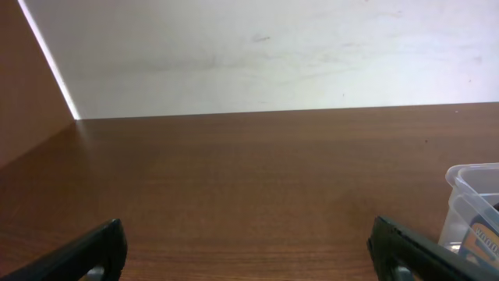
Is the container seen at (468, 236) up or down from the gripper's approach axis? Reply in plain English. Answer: For pointing at the container seen at (468, 236), the required vertical shift in the gripper frame is down.
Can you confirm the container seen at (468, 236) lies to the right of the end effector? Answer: yep
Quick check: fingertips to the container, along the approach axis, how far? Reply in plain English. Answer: The forward offset of the container from the gripper's fingertips along the approach axis is 84 mm.
